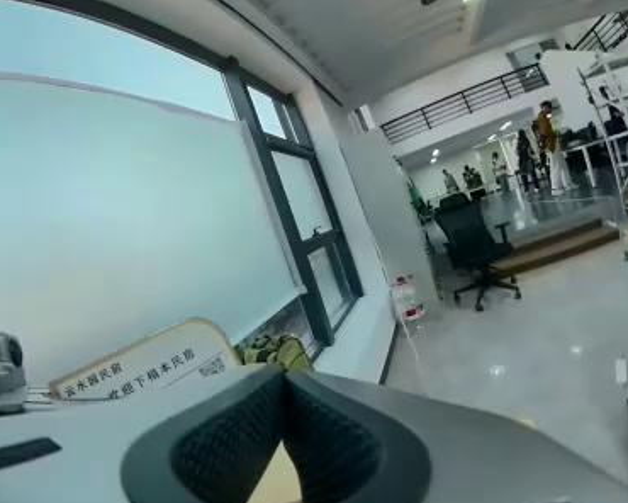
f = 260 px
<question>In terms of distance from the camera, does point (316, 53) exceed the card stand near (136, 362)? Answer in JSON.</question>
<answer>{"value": true}</answer>
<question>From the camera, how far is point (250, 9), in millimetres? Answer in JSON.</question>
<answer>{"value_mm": 1283}</answer>
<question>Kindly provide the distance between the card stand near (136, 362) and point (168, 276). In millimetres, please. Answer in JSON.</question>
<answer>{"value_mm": 896}</answer>
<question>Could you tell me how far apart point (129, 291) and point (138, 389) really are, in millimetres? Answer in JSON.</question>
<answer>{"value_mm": 818}</answer>
